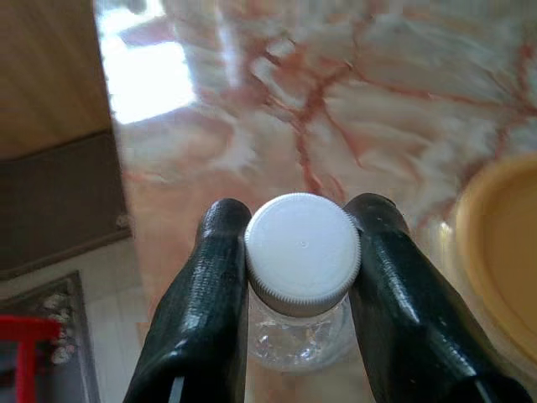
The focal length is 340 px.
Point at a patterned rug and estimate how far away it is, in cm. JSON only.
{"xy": [65, 379], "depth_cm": 87.4}
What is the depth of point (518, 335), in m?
0.14
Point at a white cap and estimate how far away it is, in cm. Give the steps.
Pixel: (300, 238)
Edge pixels: (302, 193), (302, 316)
Span in the image = 316 - 193 = 123 px
Actual span: about 3.0 cm
Distance from the camera = focal length * actual span / span in the image = 340 * 3.0 / 123 = 8.3 cm
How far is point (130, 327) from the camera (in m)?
0.93
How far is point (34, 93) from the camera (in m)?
1.06
